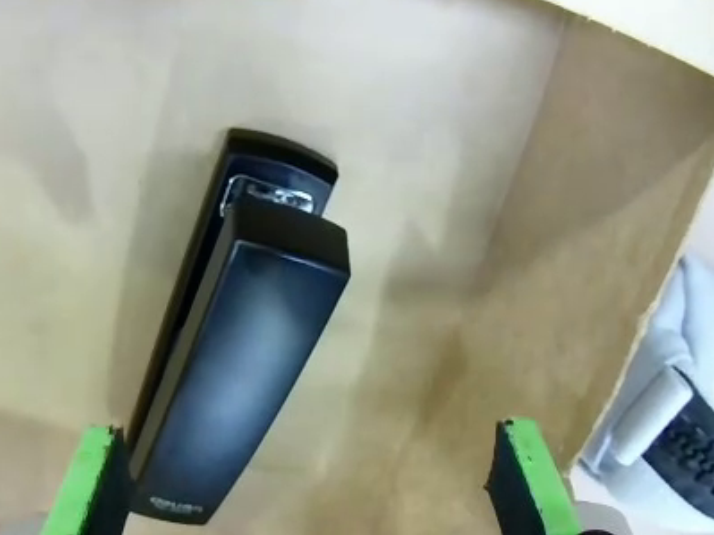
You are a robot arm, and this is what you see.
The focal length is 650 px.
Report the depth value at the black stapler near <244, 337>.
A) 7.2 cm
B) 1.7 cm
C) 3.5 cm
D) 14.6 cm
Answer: D
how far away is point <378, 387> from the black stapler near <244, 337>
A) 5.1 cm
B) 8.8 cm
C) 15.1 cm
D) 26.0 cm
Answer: B
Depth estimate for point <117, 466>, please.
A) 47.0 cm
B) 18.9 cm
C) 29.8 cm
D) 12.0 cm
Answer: D
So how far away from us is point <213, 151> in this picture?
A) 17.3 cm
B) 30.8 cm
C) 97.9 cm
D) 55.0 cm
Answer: A
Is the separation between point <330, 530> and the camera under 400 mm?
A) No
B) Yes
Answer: B
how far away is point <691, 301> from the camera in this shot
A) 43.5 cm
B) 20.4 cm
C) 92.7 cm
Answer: B
